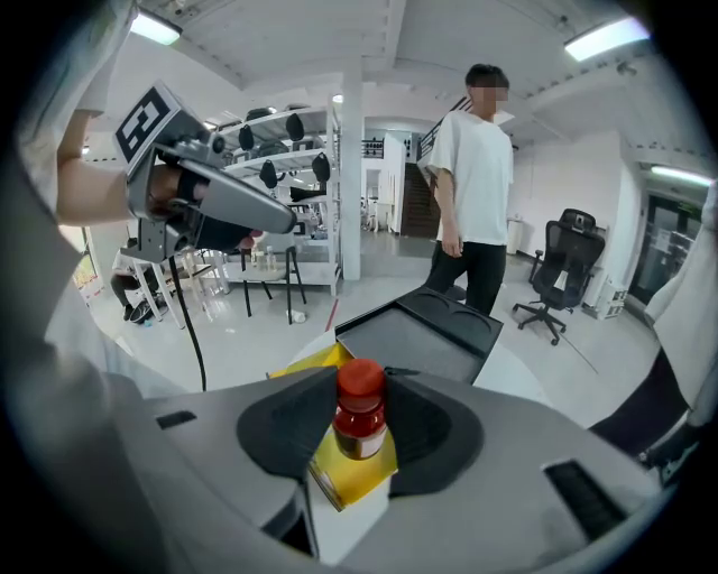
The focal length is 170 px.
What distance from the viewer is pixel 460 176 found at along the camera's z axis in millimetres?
607

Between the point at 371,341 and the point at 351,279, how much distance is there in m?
2.04

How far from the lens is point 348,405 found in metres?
0.10

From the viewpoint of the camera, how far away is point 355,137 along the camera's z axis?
5.110ft

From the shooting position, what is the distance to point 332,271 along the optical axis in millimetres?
1806

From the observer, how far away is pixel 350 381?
100 mm

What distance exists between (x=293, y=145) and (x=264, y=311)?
1734 mm

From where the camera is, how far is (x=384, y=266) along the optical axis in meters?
2.35

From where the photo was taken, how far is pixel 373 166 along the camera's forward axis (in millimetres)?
6233

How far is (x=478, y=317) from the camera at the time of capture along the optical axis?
0.971 ft

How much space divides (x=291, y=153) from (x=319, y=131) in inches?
27.75

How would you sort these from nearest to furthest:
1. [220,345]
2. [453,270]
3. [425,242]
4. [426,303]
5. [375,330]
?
[375,330], [426,303], [453,270], [220,345], [425,242]

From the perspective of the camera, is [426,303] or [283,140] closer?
[426,303]

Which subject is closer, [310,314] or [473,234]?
[473,234]

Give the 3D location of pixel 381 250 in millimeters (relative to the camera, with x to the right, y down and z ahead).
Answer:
(335, -516, 2592)

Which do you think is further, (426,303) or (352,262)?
(352,262)

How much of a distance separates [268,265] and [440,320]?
4.682 feet

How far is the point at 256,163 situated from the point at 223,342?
168.4 centimetres

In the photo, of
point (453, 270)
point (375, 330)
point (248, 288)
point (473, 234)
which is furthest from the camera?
point (248, 288)

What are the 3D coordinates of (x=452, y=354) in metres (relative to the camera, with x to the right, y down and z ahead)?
(0.147, 0.113, 0.239)

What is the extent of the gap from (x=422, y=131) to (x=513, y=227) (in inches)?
241.43

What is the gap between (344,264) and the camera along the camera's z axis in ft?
7.31

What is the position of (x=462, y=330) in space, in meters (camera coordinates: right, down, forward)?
(0.182, 0.083, 0.269)
